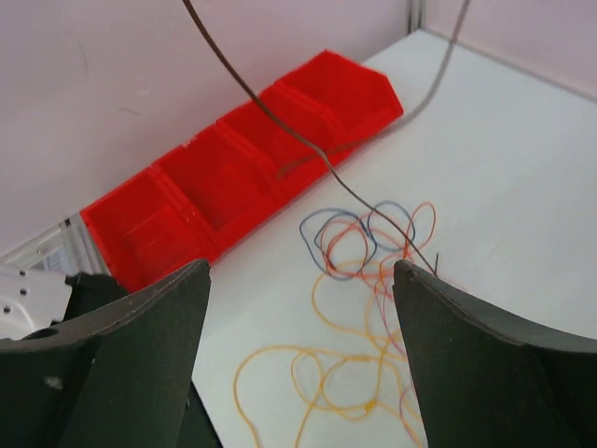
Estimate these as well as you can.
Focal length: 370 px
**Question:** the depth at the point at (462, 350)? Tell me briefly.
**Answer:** The depth of the point at (462, 350) is 3.3 in.

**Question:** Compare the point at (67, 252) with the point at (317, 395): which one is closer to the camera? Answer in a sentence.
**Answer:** When the point at (67, 252) and the point at (317, 395) are compared by distance to the camera, the closer is the point at (317, 395).

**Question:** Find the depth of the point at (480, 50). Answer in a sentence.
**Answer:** The distance between the camera and the point at (480, 50) comes out to 26.8 in.

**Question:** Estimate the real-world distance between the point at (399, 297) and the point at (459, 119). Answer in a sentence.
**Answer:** From the point at (399, 297) to the point at (459, 119) it is 21.1 in.

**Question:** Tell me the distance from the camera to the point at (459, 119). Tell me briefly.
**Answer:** The depth of the point at (459, 119) is 23.1 in.

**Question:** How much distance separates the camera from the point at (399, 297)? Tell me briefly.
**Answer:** The point at (399, 297) is at a depth of 5.5 in.

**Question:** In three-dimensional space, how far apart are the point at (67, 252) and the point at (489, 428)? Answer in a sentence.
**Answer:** The real-world distance between the point at (67, 252) and the point at (489, 428) is approximately 26.1 in.

